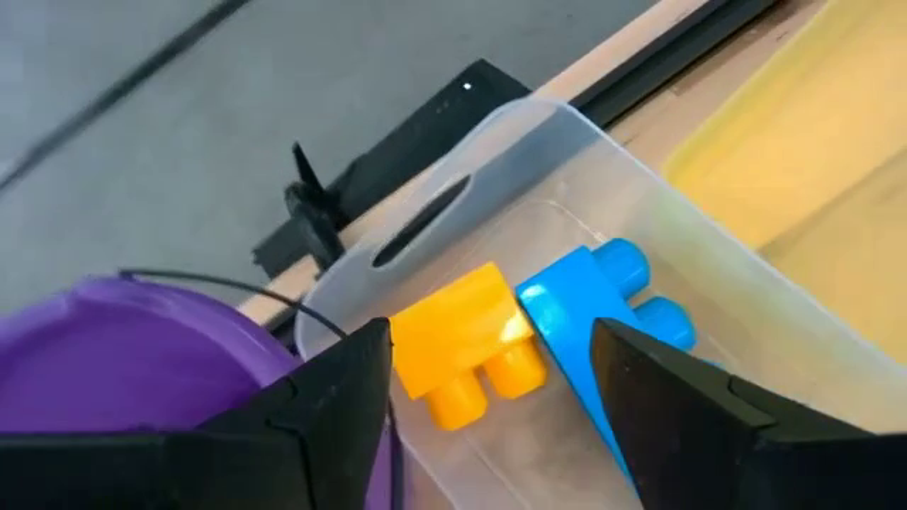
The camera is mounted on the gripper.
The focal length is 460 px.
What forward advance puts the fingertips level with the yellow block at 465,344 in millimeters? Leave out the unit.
80

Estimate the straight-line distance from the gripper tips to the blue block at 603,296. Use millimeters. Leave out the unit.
101

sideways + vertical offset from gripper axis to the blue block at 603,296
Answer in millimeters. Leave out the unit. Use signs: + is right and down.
[52, 26]

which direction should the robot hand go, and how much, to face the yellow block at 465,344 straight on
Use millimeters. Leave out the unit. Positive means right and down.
[-7, 49]

